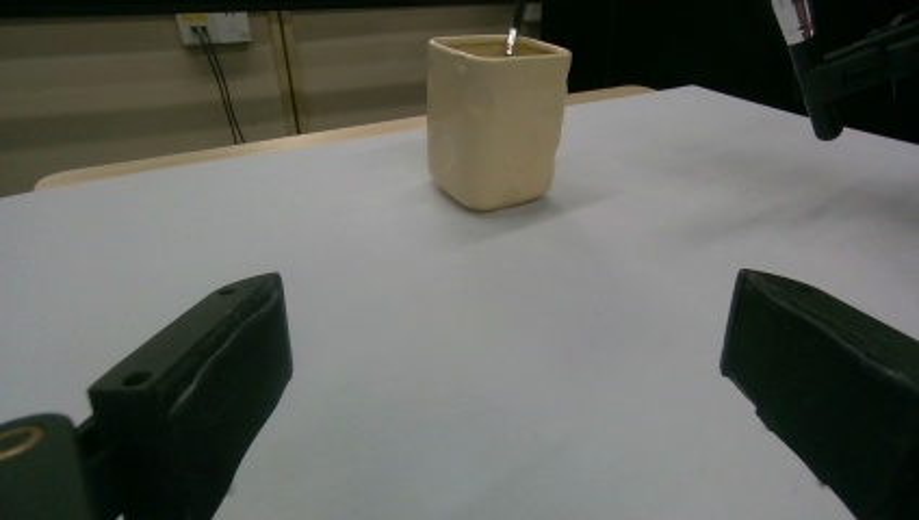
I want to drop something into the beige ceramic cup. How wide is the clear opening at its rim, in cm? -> about 8.2cm
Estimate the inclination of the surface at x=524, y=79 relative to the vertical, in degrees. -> about 1 deg
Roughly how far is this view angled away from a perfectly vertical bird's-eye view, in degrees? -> about 56 deg
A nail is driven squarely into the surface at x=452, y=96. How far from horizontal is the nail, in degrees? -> about 0 deg
